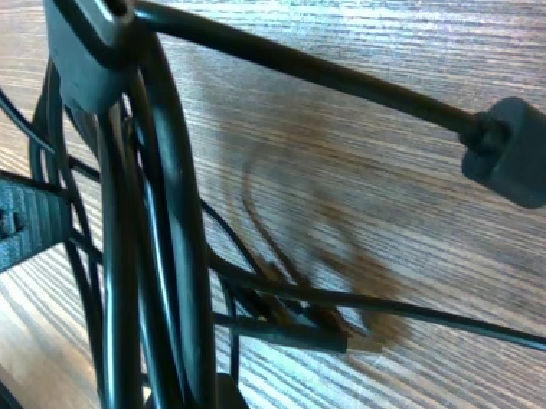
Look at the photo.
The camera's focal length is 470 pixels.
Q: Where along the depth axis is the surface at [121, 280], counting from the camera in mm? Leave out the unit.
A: 65
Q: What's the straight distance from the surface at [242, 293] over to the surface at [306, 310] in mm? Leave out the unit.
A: 27
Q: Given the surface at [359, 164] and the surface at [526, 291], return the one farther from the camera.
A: surface at [359, 164]
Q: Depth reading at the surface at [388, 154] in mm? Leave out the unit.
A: 161
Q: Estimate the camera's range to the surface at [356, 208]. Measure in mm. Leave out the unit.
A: 169
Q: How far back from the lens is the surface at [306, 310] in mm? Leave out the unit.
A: 180
